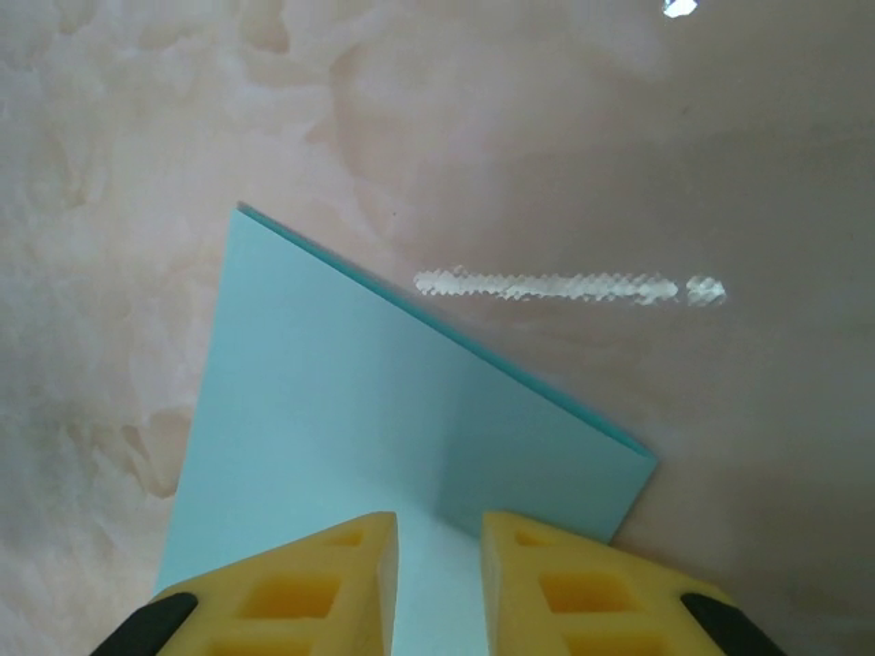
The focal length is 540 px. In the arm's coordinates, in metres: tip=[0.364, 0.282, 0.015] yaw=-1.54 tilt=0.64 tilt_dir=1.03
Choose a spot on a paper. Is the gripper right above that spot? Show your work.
Paper: pixel (345, 406)
Going straight down, the gripper lands at: (457, 524)
Error right in the picture ≈ -0.025 m
Error up in the picture ≈ 0.019 m
Picture right, in the arm's axes = (cos(yaw), sin(yaw)) = (cos(-1.54), sin(-1.54)) = (0.031, -1.000)
Picture up, in the arm's axes = (-sin(yaw), cos(yaw)) = (1.000, 0.031)
Move = error right * picture right + error up * picture up = -0.025 * (0.031, -1.000) + 0.019 * (1.000, 0.031) = (0.018, 0.026) m
Target = tip + move = (0.364, 0.282) + (0.018, 0.026) = (0.382, 0.308) m
Distance to move = sqrt(0.018^2 + 0.026^2) = 0.032 m
Lined up (within 0.02 m)? 0.032 >= 0.02, so no
